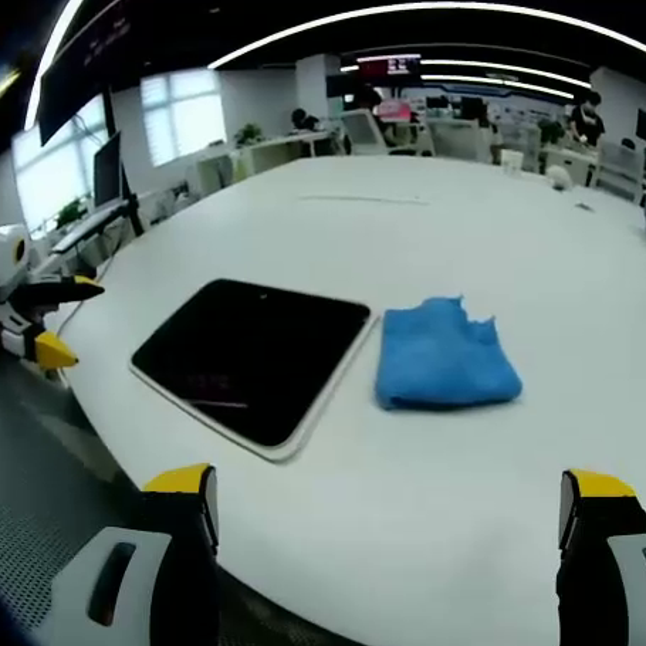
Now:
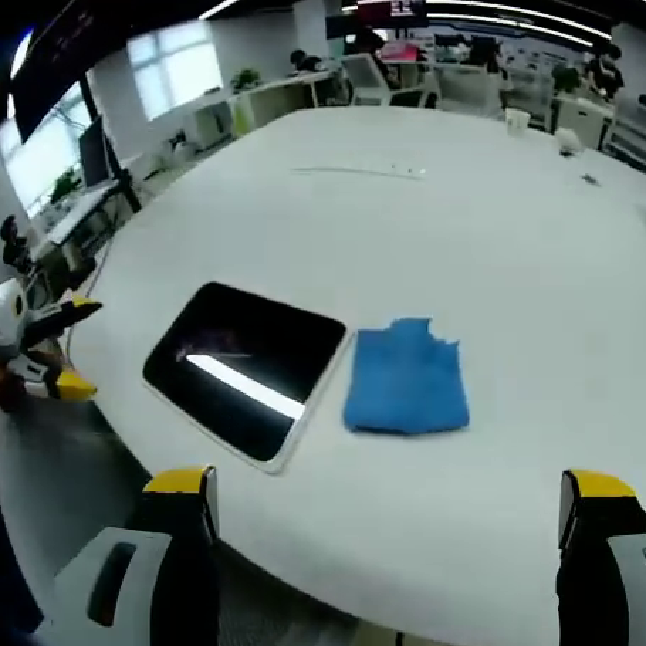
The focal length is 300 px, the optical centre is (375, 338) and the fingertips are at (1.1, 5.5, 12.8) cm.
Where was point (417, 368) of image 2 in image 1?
[454, 342]
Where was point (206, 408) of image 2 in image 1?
[205, 393]
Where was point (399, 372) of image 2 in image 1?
[435, 346]
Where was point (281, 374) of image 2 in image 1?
[295, 357]
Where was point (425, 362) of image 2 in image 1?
[462, 336]
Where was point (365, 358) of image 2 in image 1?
[396, 334]
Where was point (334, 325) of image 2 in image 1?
[356, 309]
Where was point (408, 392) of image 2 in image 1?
[447, 364]
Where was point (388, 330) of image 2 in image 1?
[419, 308]
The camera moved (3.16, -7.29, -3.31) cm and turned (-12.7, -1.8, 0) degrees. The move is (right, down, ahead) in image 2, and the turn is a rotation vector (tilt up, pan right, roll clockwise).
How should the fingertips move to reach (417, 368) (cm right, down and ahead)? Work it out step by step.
In image 1: (454, 342)
Lens distortion: small
Without the rotation = (454, 342) rotated by (12.7, 1.8, 0) degrees = (466, 274)
Disparity in y = 274 - 368 = -94 px
Pixels from centre = 274 - 338 = -64 px
Depth = (focal length · move down - pixels from centre · move ahead) / disparity = (300 · (-7.29) - (-64) · (-3.31)) / (-94) = (-2187 - 211.84) / (-94) = -2398.84 / (-94) = 25.5 cm
Right of the camera = (x - centre x) · depth / focal length = (417 - 375) · 25.5 / 300 = 3.6 cm
Down from the camera = (y - centre y) · depth / focal length = (368 - 338) · 25.5 / 300 = 2.5 cm
Offset = (right, down, depth) - fingertips = (3.6, 2.5, 25.5) - (1.1, 5.5, 12.8) = (2.5, -3.0, 12.7) cm
Between the fingers? no
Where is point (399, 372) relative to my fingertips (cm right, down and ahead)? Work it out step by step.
In image 1: (435, 346)
Lens distortion: small
Without the rotation = (435, 346) rotated by (12.7, 1.8, 0) degrees = (446, 279)
Disparity in y = 279 - 372 = -93 px
Pixels from centre = 279 - 338 = -59 px
Depth = (focal length · move down - pixels from centre · move ahead) / disparity = (300 · (-7.29) - (-59) · (-3.31)) / (-93) = (-2187 - 195.29) / (-93) = -2382.29 / (-93) = 25.6 cm
Right of the camera = (x - centre x) · depth / focal length = (399 - 375) · 25.6 / 300 = 2.0 cm
Down from the camera = (y - centre y) · depth / focal length = (372 - 338) · 25.6 / 300 = 2.9 cm
Offset = (right, down, depth) - fingertips = (2.0, 2.9, 25.6) - (1.1, 5.5, 12.8) = (0.9, -2.6, 12.8) cm
Between the fingers? no
